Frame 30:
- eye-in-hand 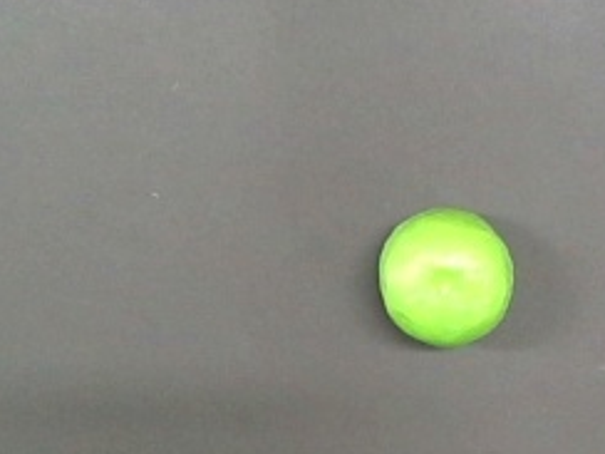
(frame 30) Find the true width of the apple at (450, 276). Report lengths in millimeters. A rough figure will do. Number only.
75
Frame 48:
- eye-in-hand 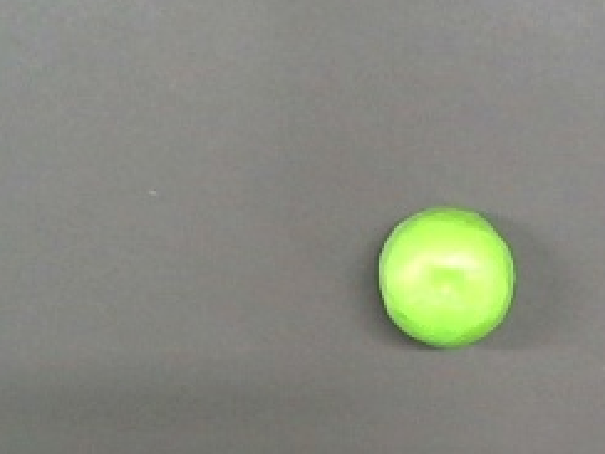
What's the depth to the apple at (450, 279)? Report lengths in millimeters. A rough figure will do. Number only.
513
